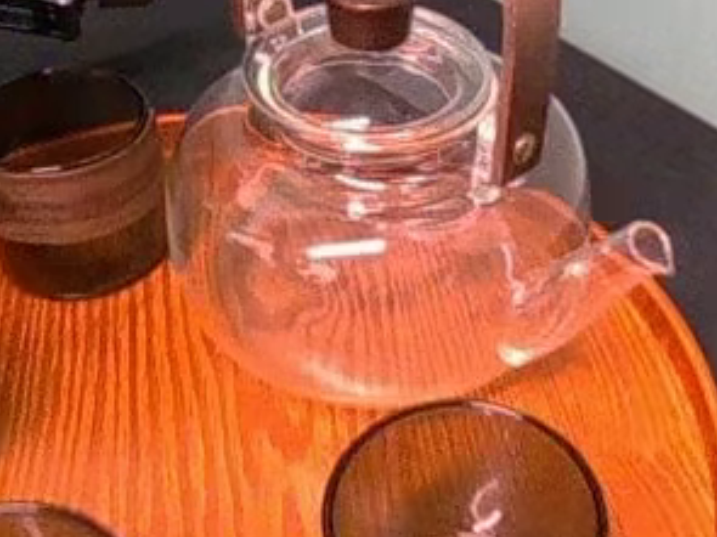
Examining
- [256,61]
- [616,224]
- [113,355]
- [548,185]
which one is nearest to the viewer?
[548,185]

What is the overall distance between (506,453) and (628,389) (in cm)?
9.2

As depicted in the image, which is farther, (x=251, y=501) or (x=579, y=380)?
(x=579, y=380)

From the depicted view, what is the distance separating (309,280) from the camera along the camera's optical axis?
0.29m

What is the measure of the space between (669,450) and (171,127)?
0.826 feet

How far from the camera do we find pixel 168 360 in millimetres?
340

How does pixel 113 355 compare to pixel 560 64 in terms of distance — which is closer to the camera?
pixel 113 355

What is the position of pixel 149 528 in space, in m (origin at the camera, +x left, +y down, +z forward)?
(0.062, 0.078, 0.288)

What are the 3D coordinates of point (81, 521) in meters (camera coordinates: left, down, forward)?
(0.062, 0.057, 0.218)

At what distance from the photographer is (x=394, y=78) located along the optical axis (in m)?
0.29

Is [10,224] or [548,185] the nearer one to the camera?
[548,185]

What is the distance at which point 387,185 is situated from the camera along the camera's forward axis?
0.909 feet

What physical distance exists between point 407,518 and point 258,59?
0.15m

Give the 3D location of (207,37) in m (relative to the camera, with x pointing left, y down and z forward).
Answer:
(0.080, -0.124, 0.529)

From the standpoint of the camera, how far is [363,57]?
0.958ft

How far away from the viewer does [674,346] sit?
1.064ft

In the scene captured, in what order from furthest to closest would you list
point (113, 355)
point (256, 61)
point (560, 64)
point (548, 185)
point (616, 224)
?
point (560, 64), point (616, 224), point (113, 355), point (256, 61), point (548, 185)

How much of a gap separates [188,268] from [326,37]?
86 millimetres

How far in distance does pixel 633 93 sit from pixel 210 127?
0.815 feet

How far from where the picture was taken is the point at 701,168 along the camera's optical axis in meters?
0.42

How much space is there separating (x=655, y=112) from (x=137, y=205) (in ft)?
0.84

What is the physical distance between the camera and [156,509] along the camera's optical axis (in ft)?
0.96

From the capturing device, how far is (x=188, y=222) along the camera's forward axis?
1.023 feet
